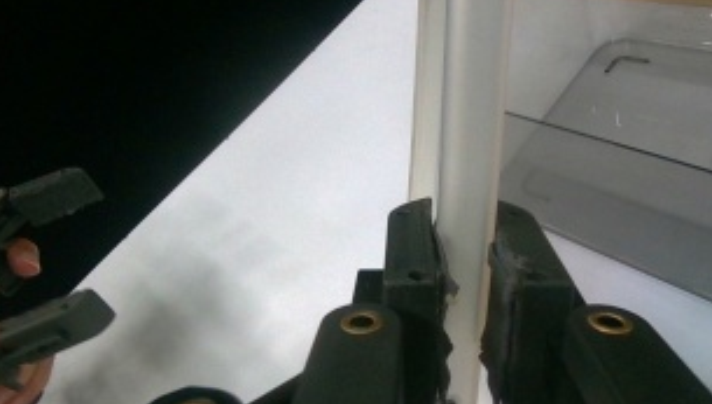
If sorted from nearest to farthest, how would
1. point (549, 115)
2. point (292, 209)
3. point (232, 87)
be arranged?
point (549, 115) → point (292, 209) → point (232, 87)

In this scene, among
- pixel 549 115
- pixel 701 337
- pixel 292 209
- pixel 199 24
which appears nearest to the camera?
pixel 701 337

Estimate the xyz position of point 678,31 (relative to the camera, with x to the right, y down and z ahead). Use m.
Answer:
(0.221, -0.118, 0.330)

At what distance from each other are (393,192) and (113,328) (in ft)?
0.792

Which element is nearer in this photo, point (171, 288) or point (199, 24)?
point (171, 288)

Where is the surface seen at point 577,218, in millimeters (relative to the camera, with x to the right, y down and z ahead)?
(127, 9, 280)

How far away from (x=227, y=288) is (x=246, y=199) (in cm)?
8.2

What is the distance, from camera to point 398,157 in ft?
1.239

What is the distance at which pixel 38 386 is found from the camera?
309mm

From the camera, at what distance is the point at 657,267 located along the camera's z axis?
243 millimetres

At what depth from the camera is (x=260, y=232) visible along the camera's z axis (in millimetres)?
396

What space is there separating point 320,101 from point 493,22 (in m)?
0.398

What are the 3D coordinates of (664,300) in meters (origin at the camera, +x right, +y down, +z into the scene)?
(0.152, 0.048, 0.235)

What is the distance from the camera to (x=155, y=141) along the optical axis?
735 mm

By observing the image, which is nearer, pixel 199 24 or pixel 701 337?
pixel 701 337

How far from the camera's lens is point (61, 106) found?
64.3 centimetres

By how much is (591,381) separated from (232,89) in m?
0.796

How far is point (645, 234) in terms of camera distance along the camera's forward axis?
0.840 ft

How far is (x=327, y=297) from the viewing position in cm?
33.0

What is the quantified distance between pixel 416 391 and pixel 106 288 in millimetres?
423

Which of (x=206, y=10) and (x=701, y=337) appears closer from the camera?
(x=701, y=337)

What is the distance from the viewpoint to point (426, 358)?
0.077 m
